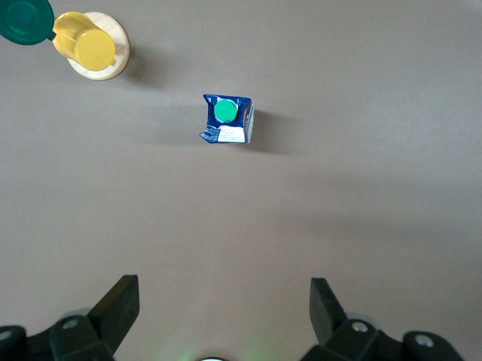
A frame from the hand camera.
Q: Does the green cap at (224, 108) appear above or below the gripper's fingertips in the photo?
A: above
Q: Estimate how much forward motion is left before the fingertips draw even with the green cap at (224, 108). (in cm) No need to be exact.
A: 26 centimeters
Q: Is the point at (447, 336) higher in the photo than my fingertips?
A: no
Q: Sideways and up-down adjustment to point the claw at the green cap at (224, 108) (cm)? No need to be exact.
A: 2 centimeters left, 15 centimeters up
